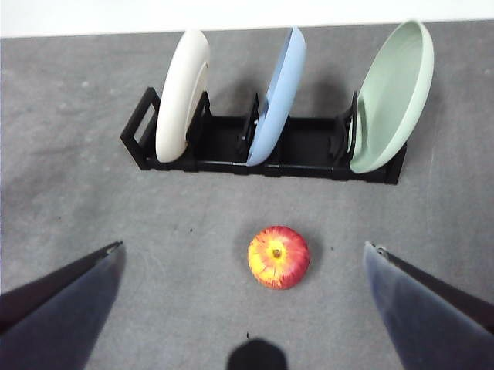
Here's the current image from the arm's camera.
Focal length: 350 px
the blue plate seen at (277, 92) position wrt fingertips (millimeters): right: 29; up: 26; forward: 291
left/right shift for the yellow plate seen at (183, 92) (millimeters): left: 86
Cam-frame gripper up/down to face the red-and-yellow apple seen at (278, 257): down
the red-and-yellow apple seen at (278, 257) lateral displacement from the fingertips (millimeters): right: 29
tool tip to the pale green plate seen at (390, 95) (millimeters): 419
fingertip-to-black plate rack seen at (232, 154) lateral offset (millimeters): left: 32
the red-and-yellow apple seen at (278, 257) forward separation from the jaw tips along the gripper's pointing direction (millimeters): 218
